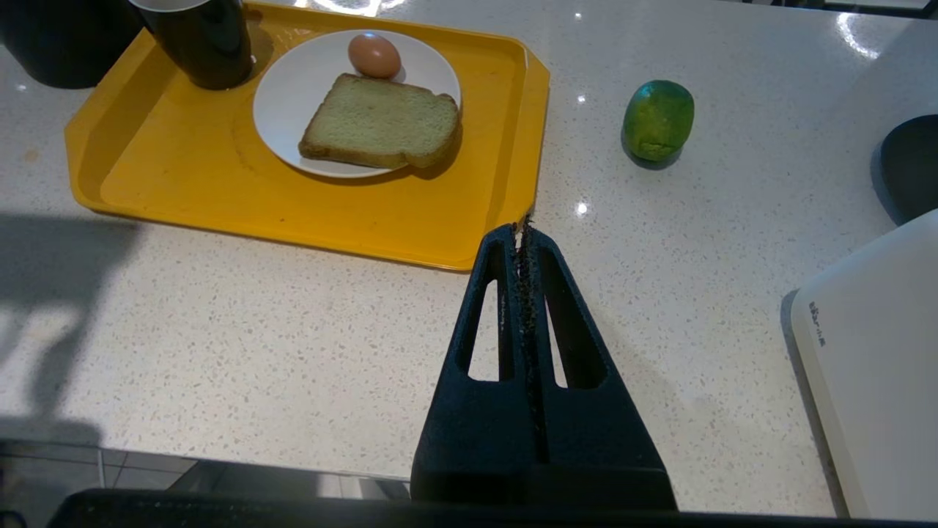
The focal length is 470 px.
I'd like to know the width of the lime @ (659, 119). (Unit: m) Around 0.061 m, I'd say.
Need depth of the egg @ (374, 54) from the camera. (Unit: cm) Around 46.6 cm.
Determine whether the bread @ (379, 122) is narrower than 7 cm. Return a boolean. false
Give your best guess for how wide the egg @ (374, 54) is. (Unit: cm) Somewhere near 5.5 cm.
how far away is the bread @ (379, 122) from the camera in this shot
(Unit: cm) It's 43.5 cm away.
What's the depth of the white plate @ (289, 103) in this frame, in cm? Roughly 46.6 cm from the viewpoint.
